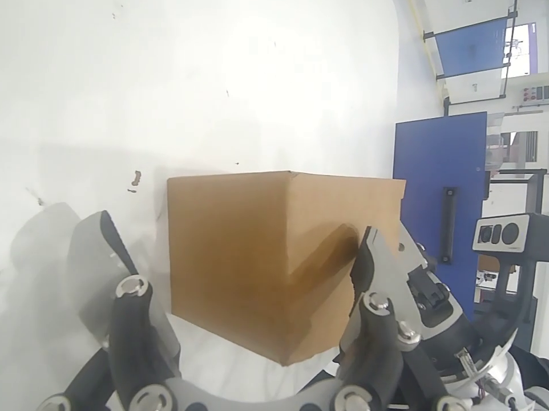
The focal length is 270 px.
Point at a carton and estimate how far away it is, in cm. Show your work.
Location: (256, 256)
Opposite edges: (272, 360), (287, 171)
Span in pixels = √((287 - 272)² + (360 - 171)²) = 190 px
Real span ≈ 7.8 cm
Depth = focal length × real span / span in pixels = 270 × 7.8 / 190 = 11.1 cm
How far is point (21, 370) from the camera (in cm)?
10.6
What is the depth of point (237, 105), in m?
0.194
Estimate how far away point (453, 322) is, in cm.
20.7
